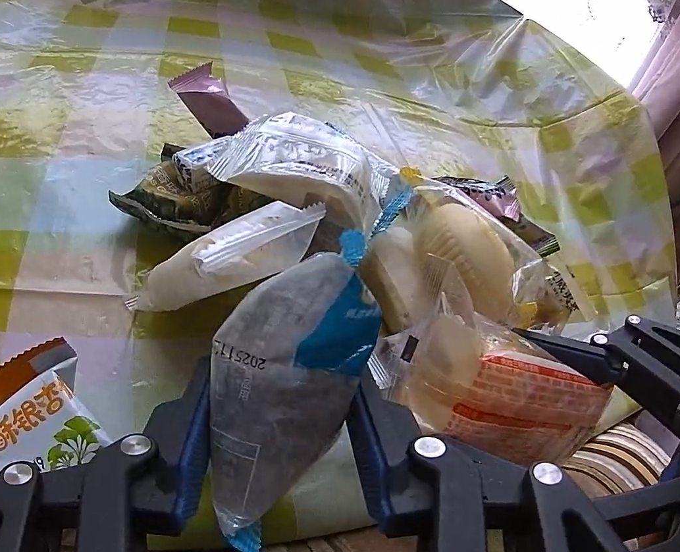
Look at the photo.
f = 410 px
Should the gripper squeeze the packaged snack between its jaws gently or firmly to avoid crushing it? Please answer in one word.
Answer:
Gently
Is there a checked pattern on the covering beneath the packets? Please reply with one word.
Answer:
Yes
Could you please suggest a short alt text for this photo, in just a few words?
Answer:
Gripper holding a wrapped snack above a pile
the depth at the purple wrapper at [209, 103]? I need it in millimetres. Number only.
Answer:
202
